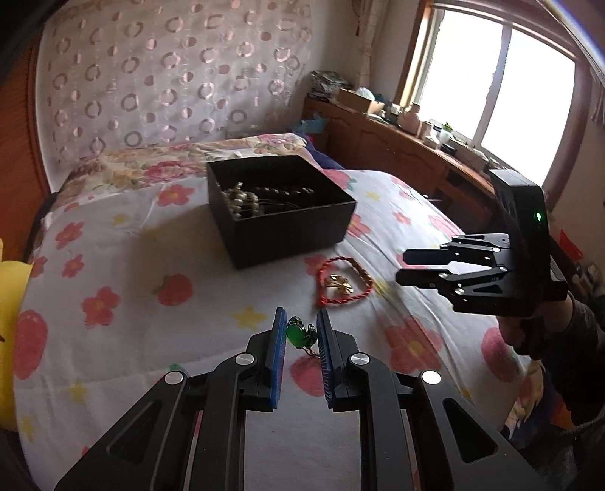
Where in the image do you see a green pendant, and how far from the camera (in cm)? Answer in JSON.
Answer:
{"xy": [297, 335], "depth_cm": 11.8}

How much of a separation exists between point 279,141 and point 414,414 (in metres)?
1.373

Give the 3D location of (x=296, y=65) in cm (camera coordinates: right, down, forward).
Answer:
(-4.8, -170.9, 154.5)

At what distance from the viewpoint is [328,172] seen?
16.26 inches

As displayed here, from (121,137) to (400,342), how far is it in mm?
2106

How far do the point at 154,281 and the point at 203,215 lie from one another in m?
0.106

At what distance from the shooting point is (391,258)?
0.868 feet

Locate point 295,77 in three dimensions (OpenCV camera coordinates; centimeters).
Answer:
(-5.5, -162.5, 164.8)

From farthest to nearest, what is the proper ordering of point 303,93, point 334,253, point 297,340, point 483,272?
point 303,93
point 334,253
point 483,272
point 297,340

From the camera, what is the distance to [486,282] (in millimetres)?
149

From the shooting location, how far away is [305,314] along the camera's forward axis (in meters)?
0.189

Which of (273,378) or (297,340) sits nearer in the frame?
(273,378)

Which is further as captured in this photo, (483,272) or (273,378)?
(483,272)

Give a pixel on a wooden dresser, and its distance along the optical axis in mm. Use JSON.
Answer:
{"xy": [416, 151], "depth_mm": 1206}

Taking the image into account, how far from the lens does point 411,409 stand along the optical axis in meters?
0.061

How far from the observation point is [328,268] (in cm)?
23.3

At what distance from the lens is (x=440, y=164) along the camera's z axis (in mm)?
1102

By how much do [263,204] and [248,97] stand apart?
1931 mm

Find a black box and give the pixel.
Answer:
(280, 212)

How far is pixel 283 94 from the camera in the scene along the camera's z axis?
172.5 centimetres

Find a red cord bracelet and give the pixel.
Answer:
(346, 281)
